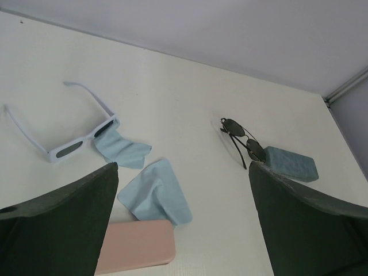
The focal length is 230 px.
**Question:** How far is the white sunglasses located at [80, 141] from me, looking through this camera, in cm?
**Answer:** 41.0cm

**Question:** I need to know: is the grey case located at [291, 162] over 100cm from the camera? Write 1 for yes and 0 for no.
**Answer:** 0

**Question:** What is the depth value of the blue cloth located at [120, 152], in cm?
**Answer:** 44.4cm

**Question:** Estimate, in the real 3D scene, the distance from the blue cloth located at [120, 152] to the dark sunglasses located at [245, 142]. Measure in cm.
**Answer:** 33.0cm

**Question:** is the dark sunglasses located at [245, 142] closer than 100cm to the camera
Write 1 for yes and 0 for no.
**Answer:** 1

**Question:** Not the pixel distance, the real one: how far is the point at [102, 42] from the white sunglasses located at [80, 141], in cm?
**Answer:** 32.3cm

